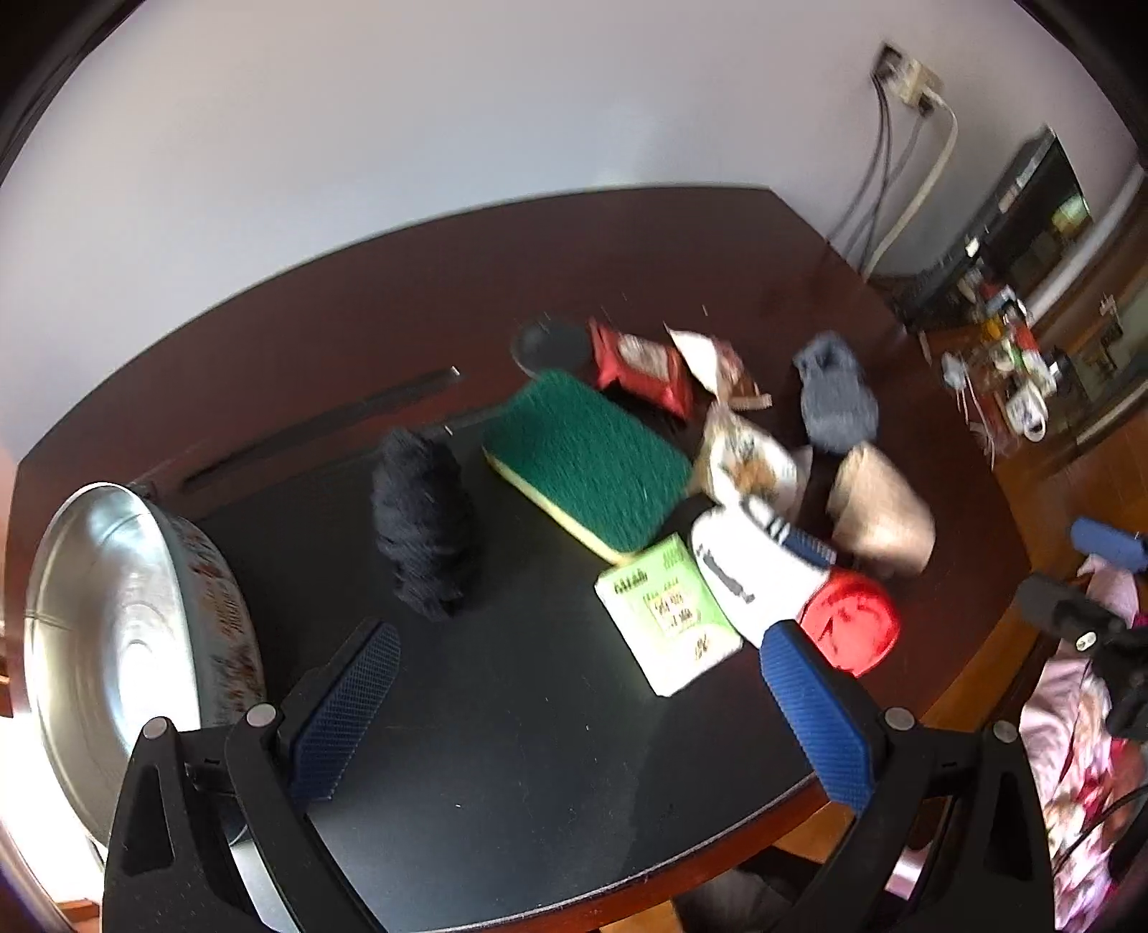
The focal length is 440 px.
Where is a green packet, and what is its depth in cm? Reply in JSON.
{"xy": [666, 611], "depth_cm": 22.1}
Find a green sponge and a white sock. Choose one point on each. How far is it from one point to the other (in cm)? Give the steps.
Green sponge: at (585, 459), depth ≈ 24.5 cm
White sock: at (746, 566), depth ≈ 20.3 cm
Difference across the image ≈ 9.5 cm
Depth difference = 24.5 − 20.3 = 4.2 cm
Total distance = √(difference across the image² + depth difference²) = √(9.5² + 4.2²) = 10.4 cm
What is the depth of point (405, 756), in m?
0.21
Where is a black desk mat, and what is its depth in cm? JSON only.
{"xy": [501, 718], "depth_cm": 22.4}
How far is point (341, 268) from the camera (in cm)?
35.3
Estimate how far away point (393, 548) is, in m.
0.21
